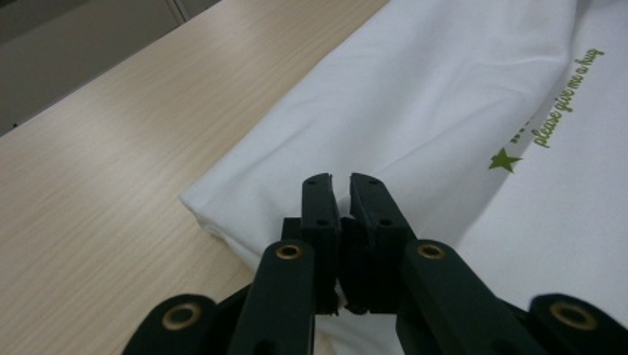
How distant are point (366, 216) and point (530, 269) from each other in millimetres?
72

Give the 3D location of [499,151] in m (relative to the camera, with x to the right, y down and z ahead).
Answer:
(0.095, -0.013, 0.161)

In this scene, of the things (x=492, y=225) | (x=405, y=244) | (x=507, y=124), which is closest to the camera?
(x=405, y=244)

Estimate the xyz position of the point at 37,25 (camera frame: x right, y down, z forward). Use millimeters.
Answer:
(-988, -546, 1148)

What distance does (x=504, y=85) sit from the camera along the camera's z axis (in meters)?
0.18

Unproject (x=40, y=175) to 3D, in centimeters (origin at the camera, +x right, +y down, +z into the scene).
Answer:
(-23.1, -0.1, 27.1)

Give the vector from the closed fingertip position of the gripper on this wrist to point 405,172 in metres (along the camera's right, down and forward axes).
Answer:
(0.030, -0.009, 0.028)

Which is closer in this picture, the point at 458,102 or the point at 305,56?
the point at 458,102

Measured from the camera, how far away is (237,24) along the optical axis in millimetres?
379

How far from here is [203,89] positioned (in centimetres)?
29.7

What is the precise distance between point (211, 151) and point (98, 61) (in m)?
1.43

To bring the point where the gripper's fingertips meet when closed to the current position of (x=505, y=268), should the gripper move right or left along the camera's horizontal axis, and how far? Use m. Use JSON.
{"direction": "right", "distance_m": 0.060}

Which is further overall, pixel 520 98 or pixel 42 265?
pixel 42 265

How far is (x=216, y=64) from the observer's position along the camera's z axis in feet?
1.07

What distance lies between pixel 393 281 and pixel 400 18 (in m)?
0.20

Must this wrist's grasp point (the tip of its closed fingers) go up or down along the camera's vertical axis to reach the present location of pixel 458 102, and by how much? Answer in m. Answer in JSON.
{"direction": "up", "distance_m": 0.048}

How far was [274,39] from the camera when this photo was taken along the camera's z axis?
1.082 feet

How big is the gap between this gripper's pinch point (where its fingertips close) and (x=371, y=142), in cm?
6.5

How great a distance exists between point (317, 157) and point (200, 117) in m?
0.15

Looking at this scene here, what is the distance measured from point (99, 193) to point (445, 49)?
262mm

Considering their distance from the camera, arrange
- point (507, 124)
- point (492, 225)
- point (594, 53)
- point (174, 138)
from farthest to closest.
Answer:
1. point (174, 138)
2. point (594, 53)
3. point (507, 124)
4. point (492, 225)

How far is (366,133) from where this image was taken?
0.17m

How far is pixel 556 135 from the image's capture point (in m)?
0.17

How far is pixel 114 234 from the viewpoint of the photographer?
0.666ft

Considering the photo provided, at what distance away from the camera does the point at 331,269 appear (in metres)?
0.08

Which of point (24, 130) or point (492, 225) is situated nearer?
point (492, 225)

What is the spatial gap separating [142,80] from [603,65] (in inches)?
15.32
